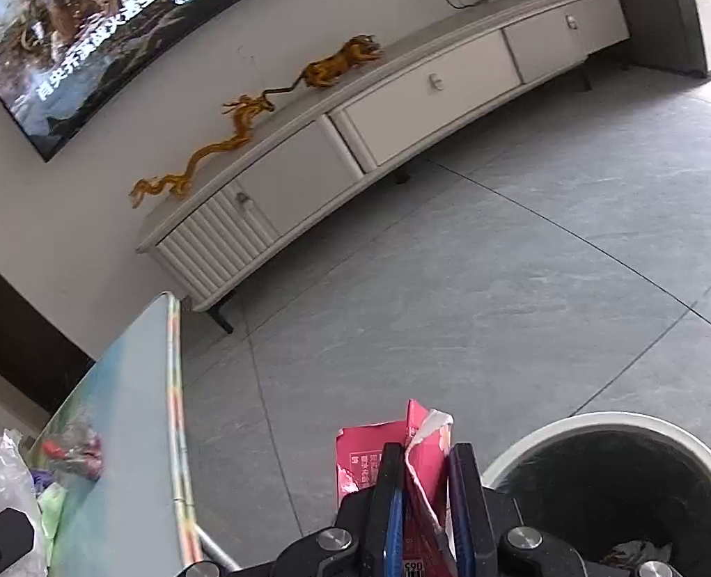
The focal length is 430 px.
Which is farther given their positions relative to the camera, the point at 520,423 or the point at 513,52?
the point at 513,52

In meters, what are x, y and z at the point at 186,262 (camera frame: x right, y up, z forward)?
(-0.485, 0.084, 1.160)

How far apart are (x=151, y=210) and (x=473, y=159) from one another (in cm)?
106.2

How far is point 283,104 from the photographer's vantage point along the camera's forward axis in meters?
1.25

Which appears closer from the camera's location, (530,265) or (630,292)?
(630,292)

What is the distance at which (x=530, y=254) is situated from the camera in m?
0.86

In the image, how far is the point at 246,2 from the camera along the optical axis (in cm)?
110.4

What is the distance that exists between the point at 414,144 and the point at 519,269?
0.57 metres

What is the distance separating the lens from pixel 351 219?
4.585ft

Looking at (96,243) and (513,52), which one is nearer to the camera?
(513,52)

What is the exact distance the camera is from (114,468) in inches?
11.50

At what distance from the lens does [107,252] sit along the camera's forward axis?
1322 millimetres

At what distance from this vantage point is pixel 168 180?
46.79 inches

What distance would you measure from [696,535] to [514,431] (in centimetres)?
36.6

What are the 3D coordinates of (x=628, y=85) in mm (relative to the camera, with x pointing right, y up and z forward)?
(944, 796, 1211)

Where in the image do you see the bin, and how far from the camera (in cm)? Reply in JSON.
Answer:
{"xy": [697, 477], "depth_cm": 22.9}

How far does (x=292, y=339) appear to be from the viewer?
1.10m

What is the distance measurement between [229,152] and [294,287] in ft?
1.51

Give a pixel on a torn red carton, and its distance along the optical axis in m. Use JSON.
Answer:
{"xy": [422, 491], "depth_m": 0.093}
